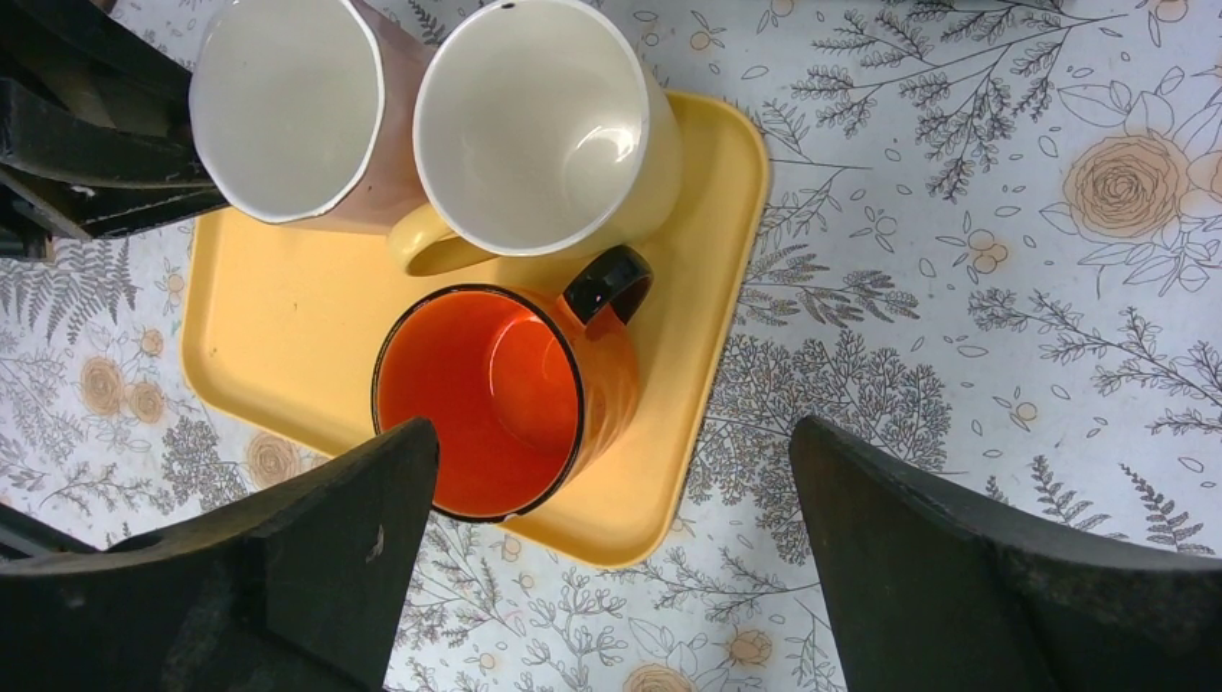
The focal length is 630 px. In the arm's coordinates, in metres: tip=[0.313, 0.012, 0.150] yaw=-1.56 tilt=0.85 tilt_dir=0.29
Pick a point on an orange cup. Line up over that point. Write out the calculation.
Orange cup: pixel (506, 361)
Spot straight below the gripper: (708, 374)
Gap right in the picture ≈ -0.100 m
Gap up in the picture ≈ 0.005 m
Picture right, in the arm's axes = (cos(yaw), sin(yaw)) = (cos(-1.56), sin(-1.56)) = (0.011, -1.000)
Picture up, in the arm's axes = (-sin(yaw), cos(yaw)) = (1.000, 0.011)
Move = gap right × picture right + gap up × picture up = -0.100 × (0.011, -1.000) + 0.005 × (1.000, 0.011) = (0.004, 0.100) m
Goal = tip + move = (0.313, 0.012) + (0.004, 0.100) = (0.317, 0.112) m
Length of the move = √(0.004² + 0.100²) = 0.100 m
Lined up before the move (within 0.02 m)? 0.100 ≥ 0.02, so no
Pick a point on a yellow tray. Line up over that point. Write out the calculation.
Yellow tray: pixel (299, 296)
Spot straight below the gripper: (708, 374)
Gap right in the picture ≈ -0.233 m
Gap up in the picture ≈ 0.039 m
Picture right, in the arm's axes = (cos(yaw), sin(yaw)) = (cos(-1.56), sin(-1.56)) = (0.011, -1.000)
Picture up, in the arm's axes = (-sin(yaw), cos(yaw)) = (1.000, 0.011)
Move = gap right × picture right + gap up × picture up = -0.233 × (0.011, -1.000) + 0.039 × (1.000, 0.011) = (0.036, 0.233) m
Goal = tip + move = (0.313, 0.012) + (0.036, 0.233) = (0.349, 0.245) m
Length of the move = √(0.036² + 0.233²) = 0.236 m
Lined up before the move (within 0.02 m)? 0.236 ≥ 0.02, so no
